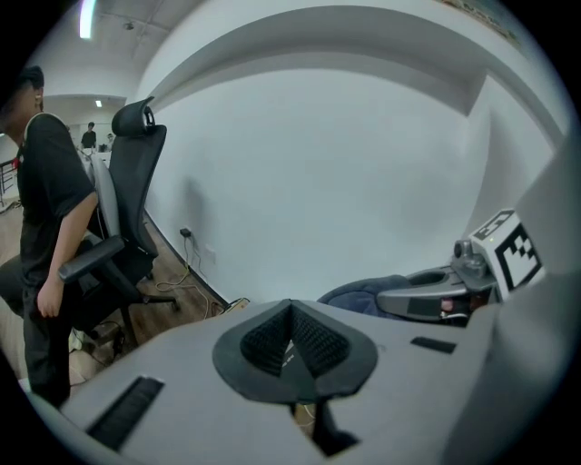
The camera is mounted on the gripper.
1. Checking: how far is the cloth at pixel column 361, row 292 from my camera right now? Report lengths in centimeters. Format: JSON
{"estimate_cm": 15.6}
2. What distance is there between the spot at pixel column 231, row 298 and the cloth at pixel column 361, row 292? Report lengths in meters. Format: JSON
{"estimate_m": 0.840}
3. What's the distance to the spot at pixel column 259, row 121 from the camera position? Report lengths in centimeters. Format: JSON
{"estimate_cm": 43.7}
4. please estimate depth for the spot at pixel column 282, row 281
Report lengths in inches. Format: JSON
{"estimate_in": 22.3}
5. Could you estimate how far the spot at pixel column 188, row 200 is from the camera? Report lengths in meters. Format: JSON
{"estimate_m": 0.756}
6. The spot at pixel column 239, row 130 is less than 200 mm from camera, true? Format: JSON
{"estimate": false}
